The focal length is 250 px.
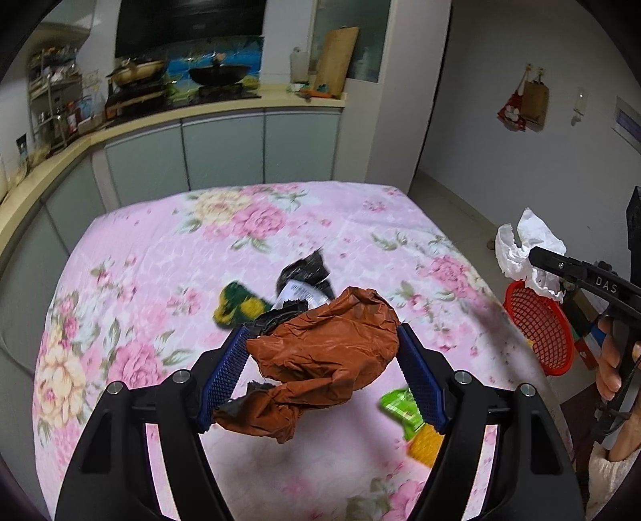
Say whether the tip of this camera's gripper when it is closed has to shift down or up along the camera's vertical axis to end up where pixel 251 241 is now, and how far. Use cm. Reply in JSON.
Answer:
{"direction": "up", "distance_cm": 6.9}

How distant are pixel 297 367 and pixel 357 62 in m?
1.231

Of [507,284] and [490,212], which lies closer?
[507,284]

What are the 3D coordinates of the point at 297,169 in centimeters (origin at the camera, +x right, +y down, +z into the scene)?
(-11.2, -48.8, 117.6)

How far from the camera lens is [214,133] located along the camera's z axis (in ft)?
2.835

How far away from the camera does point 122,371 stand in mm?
172

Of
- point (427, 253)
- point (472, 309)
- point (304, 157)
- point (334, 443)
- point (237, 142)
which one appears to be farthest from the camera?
point (304, 157)

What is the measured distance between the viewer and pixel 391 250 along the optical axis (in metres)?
0.346

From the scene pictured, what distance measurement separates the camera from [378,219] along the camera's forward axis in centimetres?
39.7

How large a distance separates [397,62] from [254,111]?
629 mm

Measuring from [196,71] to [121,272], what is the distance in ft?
3.501

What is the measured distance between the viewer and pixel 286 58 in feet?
3.692

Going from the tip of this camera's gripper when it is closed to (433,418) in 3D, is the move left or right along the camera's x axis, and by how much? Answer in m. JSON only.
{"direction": "right", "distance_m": 0.038}

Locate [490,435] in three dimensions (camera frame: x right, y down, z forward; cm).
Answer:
(17.6, 17.3, 16.1)

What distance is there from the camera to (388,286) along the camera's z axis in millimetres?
298

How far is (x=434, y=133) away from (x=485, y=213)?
3.054 ft

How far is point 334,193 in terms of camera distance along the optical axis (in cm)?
44.1

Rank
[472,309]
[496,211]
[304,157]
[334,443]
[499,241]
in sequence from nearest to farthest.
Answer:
1. [334,443]
2. [499,241]
3. [472,309]
4. [304,157]
5. [496,211]

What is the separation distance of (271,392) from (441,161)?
8.421 feet

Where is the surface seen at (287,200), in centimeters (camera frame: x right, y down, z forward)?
(-5.4, -10.9, 39.9)

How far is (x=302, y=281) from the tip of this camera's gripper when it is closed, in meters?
0.107

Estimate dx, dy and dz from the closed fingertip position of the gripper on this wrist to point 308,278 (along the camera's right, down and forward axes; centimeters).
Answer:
(-1.0, -2.3, 10.8)

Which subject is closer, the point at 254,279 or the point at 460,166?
the point at 254,279

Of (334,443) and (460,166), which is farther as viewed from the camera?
(460,166)

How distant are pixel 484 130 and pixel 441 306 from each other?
2.120m

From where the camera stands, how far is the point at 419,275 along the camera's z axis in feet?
1.038

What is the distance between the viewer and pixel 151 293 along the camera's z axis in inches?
9.57
